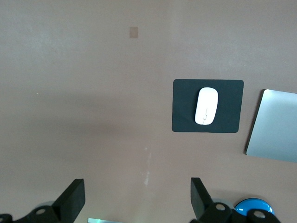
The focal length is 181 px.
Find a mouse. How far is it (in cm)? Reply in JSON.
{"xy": [206, 106], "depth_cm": 53.6}
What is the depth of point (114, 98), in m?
0.552
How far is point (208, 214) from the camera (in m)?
0.099
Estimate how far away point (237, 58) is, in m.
0.515
